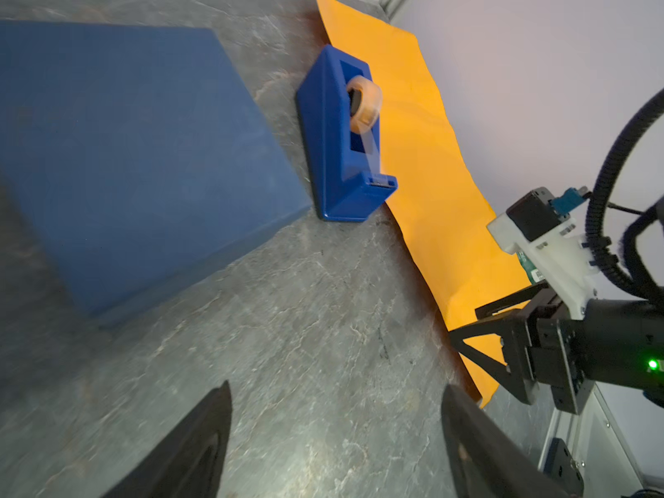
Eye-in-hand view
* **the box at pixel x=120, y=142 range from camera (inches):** 5.3
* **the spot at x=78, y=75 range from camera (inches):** 5.2
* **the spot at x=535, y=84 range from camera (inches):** 18.4
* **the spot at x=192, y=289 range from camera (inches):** 8.0
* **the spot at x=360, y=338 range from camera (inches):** 10.7
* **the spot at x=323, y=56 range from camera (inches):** 10.8
